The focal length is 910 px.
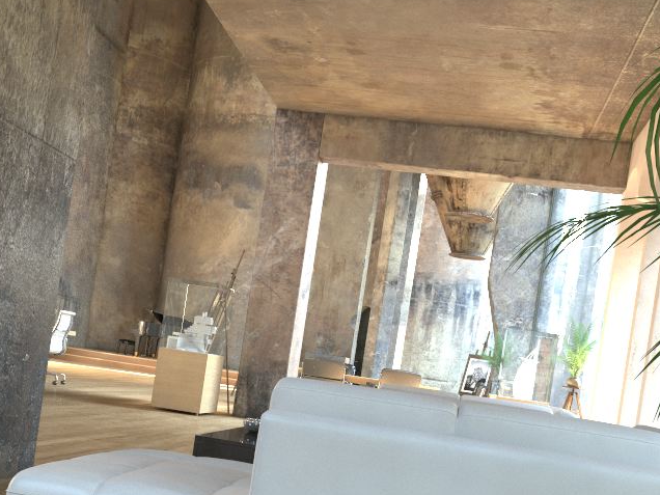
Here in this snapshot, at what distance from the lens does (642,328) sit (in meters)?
8.81

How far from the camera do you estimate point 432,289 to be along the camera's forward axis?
24.4 meters

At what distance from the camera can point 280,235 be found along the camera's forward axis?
11.4 m

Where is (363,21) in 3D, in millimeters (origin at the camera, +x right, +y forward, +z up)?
(294, 8471, 1976)

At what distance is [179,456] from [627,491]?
1.62m

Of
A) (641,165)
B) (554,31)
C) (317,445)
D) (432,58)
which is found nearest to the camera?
(317,445)

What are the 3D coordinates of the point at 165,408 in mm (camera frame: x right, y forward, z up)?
(-1981, 10785, -1927)

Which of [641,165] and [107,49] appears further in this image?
[107,49]

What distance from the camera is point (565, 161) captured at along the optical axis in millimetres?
11041

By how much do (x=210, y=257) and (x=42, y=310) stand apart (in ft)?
69.0

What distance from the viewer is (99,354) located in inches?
915

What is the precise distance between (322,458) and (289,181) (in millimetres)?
9236

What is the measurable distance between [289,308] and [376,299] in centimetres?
623

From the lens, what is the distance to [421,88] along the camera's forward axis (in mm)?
10091

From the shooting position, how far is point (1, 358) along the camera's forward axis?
4.21 metres

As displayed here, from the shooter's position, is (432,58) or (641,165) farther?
(641,165)

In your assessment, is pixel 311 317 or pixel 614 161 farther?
pixel 311 317

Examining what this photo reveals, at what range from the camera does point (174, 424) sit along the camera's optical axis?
8.67 m

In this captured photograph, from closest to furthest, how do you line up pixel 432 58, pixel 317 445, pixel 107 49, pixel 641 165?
pixel 317 445 < pixel 432 58 < pixel 641 165 < pixel 107 49

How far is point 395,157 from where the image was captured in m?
11.3

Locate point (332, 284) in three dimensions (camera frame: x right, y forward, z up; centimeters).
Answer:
(5, 1828, -76)

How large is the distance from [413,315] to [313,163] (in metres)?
13.5

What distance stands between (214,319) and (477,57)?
38.0 m
